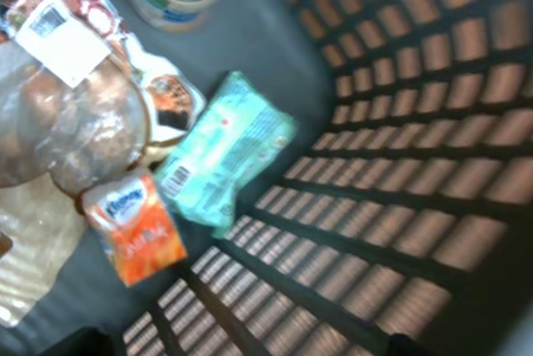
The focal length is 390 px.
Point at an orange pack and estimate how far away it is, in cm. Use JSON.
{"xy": [123, 207], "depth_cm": 26.2}
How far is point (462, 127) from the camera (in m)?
0.212
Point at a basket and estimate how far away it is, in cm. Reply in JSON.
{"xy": [415, 217], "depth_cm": 18.3}
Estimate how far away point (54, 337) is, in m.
0.296
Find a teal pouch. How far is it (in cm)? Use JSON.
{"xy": [241, 134], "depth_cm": 30.4}
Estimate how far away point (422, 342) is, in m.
0.131
